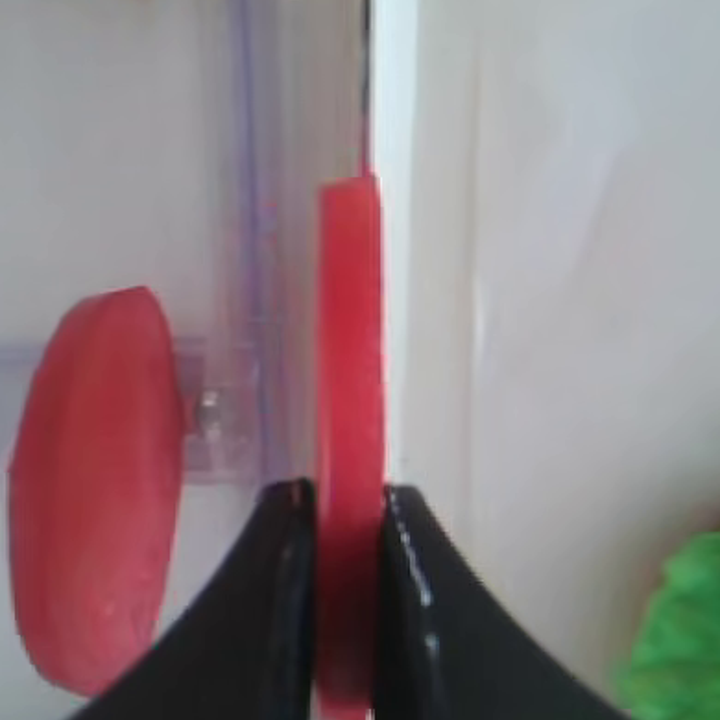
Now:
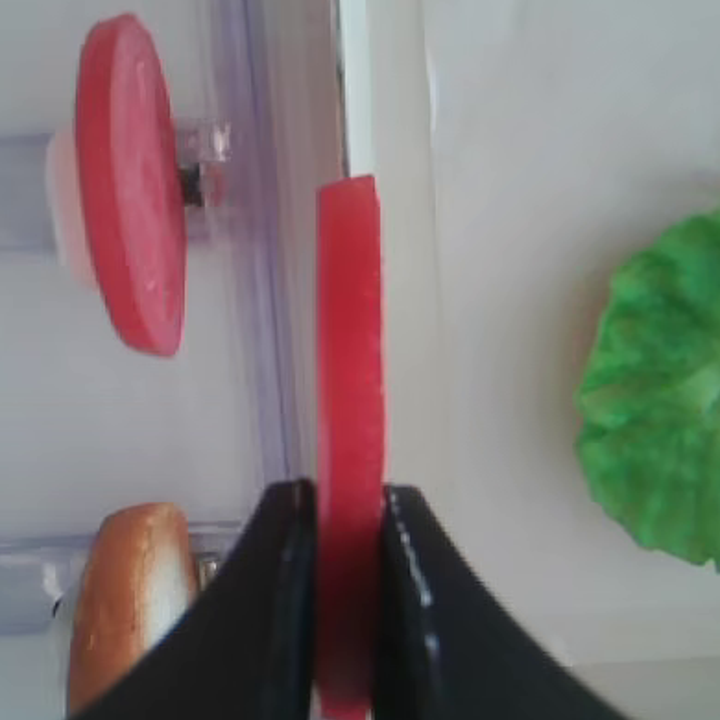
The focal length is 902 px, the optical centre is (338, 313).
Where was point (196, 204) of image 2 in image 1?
[197, 434]
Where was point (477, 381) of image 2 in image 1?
hidden
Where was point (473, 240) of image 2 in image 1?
[511, 483]
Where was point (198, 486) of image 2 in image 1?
hidden
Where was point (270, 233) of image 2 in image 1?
[279, 466]
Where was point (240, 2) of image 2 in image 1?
[252, 224]
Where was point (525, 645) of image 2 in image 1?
on the gripper
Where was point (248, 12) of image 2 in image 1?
[260, 234]
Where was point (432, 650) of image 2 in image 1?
on the gripper
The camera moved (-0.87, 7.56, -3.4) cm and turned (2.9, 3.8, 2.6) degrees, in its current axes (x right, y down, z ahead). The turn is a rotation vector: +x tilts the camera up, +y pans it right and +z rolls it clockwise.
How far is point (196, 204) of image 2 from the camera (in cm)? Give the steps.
Same point in image 1: (197, 434)
Lens distortion: small
With the camera's turn undone = (197, 434) rotated by (-2.9, -3.8, -2.6) degrees = (140, 490)
Parallax in y = 490 - 204 = 286 px
Pixels from centre = 490 - 313 = 177 px
Depth = (focal length * move down - pixels from centre * move ahead) / parallax = (902 * 7.56 - 177 * (-3.4)) / 286 = (6819.12 - (-601.8)) / 286 = 7420.92 / 286 = 25.9 cm
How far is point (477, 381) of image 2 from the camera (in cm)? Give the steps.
Same point in image 1: hidden, so can't triangulate
Depth by eye ≈ 27.9 cm
